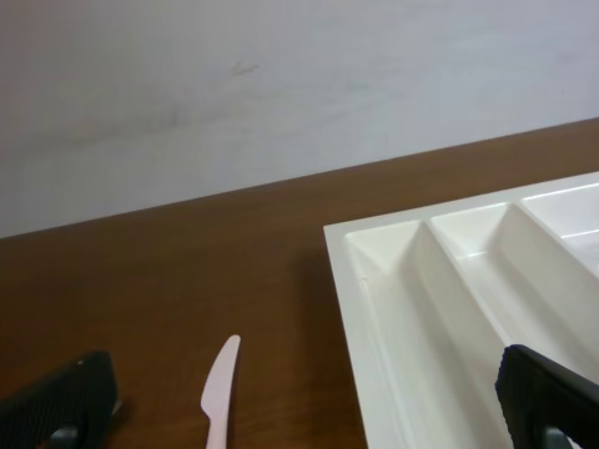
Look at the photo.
Please identify which of the surface at (186, 403) and the surface at (454, 104) is nearest the camera. Return JSON.
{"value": "surface at (186, 403)"}
Please identify which of the surface at (231, 225) and the surface at (283, 262) is nearest the camera. Return JSON.
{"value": "surface at (283, 262)"}
Please identify which of the surface at (230, 242) and the surface at (449, 134) is nearest the camera. Return JSON.
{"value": "surface at (230, 242)"}
How far from the camera would you say the surface at (315, 333) is? Measure in cm. Return JSON.
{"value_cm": 34.0}
